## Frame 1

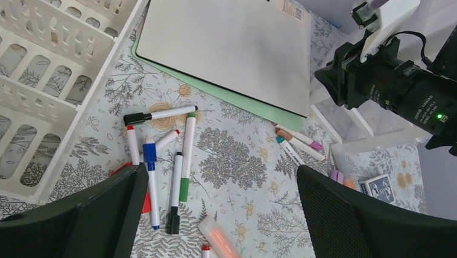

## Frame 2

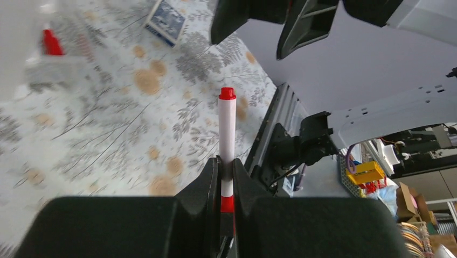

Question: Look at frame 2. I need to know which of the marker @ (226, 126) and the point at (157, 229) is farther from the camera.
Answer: The marker @ (226, 126).

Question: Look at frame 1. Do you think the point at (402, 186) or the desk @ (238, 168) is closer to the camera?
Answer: Should be the desk @ (238, 168).

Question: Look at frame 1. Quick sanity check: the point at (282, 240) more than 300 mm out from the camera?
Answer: Yes.

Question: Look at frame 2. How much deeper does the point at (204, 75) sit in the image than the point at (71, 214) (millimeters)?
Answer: 446 mm farther.

